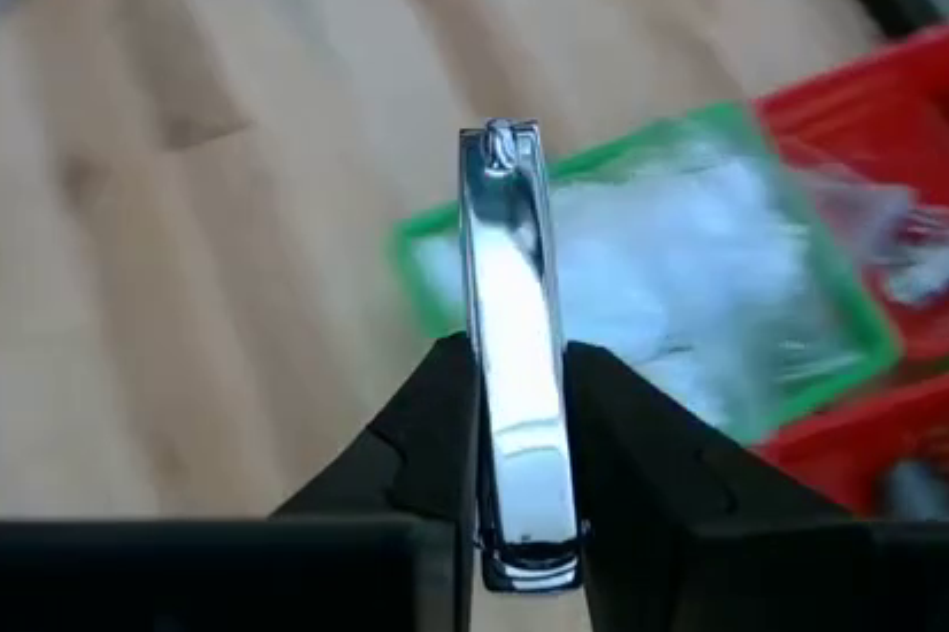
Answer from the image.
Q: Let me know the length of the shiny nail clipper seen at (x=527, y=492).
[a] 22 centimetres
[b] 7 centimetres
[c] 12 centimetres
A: b
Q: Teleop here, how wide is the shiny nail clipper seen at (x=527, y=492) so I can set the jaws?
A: 1 centimetre.
